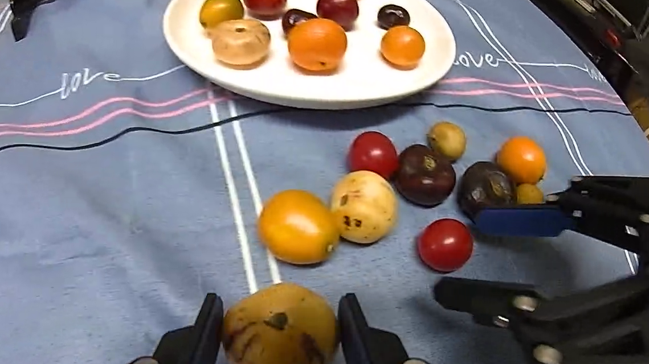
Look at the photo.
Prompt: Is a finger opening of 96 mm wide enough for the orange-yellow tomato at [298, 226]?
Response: yes

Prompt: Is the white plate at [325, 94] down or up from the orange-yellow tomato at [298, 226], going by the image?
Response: up

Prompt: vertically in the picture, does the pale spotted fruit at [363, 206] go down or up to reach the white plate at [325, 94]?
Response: up

